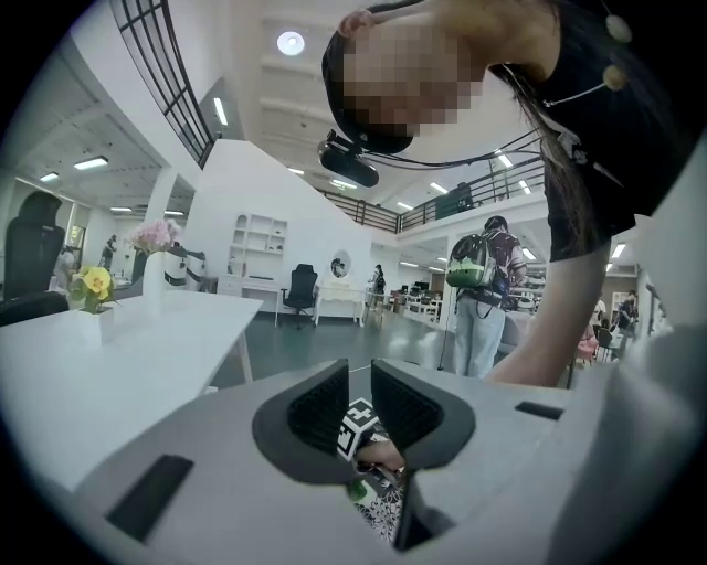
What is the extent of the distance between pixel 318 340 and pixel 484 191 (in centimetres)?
501.1

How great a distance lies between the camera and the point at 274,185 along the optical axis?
9.328ft

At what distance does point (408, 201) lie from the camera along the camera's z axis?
7.865 m

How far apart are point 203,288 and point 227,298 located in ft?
6.961

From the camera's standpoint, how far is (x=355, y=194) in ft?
26.983

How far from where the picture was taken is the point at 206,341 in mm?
304

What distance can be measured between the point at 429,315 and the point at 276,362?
15.869 feet

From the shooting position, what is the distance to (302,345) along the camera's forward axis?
6.598 feet

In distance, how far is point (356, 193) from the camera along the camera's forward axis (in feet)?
26.600

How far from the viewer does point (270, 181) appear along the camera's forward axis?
110.15 inches

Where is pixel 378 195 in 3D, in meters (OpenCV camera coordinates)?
(1.105, -4.296, 7.918)

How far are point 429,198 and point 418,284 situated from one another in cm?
429.8

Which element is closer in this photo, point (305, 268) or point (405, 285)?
point (305, 268)

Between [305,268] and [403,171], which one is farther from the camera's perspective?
[403,171]

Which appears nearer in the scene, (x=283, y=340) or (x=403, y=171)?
(x=283, y=340)

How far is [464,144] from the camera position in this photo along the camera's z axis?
3.595m

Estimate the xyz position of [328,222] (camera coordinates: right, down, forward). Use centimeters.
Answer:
(-59.1, -122.6, 339.6)

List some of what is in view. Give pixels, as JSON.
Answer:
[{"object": "backpack", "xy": [467, 267]}]
